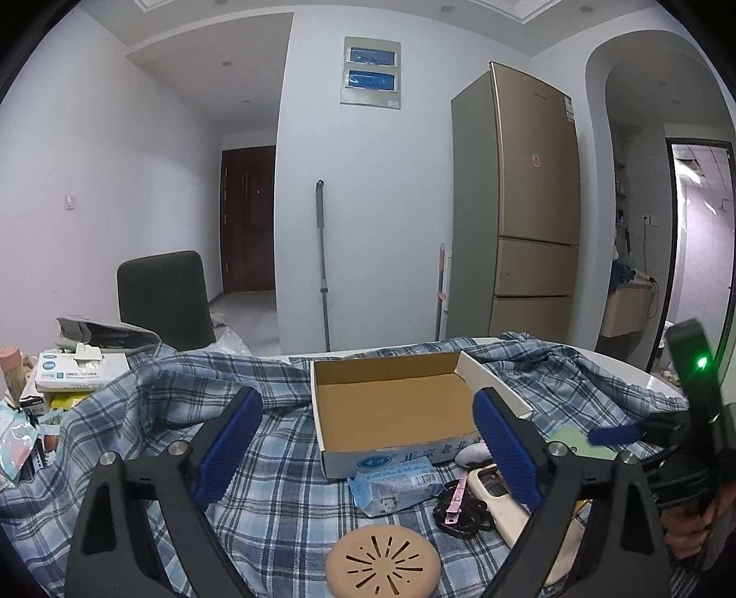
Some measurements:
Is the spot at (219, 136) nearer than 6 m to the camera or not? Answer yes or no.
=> Yes
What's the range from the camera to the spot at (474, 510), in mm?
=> 173 mm
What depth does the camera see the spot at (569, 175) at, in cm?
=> 97 cm
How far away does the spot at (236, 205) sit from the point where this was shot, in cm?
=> 354 cm
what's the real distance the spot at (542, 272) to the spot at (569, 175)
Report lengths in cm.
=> 51 cm
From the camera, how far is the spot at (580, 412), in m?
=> 0.31 m
